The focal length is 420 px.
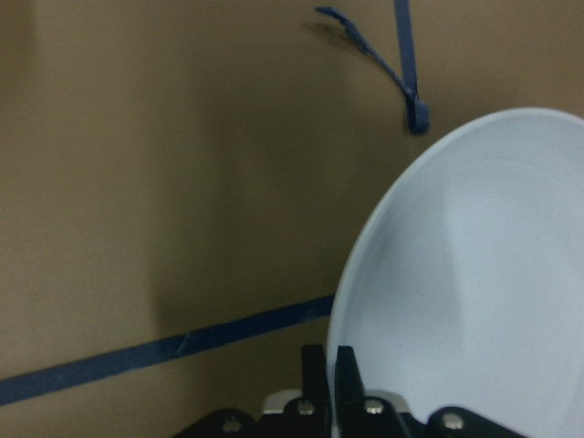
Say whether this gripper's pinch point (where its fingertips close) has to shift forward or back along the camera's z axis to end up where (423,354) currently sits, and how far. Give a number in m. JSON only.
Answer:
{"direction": "forward", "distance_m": 0.026}

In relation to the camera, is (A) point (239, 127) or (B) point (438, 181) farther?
(A) point (239, 127)

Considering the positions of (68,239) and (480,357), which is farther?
(480,357)

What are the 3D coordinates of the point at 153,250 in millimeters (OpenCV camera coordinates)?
(-61, 13, 185)

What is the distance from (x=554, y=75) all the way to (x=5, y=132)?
0.309m

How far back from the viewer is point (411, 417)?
117 mm

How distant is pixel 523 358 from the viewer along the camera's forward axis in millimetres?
200

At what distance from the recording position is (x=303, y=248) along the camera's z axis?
0.210m

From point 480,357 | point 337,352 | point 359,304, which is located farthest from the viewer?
point 480,357

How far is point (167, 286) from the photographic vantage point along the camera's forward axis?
18.7cm

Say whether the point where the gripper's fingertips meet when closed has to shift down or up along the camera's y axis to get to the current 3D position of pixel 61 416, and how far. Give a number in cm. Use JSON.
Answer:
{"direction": "down", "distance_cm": 2.2}

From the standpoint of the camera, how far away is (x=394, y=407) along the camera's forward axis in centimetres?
12.0

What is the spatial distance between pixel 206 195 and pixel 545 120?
14.7 cm

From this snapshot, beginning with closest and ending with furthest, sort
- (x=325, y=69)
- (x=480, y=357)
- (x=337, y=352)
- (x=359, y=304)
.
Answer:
(x=337, y=352)
(x=359, y=304)
(x=480, y=357)
(x=325, y=69)

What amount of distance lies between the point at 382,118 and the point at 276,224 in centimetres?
8.3

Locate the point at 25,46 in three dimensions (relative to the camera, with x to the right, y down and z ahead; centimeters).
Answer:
(-10.9, -7.0, 17.0)

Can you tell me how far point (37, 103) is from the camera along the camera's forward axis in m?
0.171

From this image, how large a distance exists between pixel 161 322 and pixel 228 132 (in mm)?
91

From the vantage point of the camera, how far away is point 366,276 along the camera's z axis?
0.175 meters

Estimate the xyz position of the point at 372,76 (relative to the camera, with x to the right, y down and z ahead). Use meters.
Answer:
(0.042, -0.077, 0.226)

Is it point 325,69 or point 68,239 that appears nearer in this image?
point 68,239

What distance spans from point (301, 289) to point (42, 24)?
16.1 centimetres

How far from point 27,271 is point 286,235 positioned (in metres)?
0.110

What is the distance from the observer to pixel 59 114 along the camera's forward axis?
17.3 centimetres

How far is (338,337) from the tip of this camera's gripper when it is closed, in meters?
0.014

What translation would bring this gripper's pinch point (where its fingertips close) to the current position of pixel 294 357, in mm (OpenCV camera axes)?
(-12, 9, 46)

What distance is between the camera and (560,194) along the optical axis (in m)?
0.192
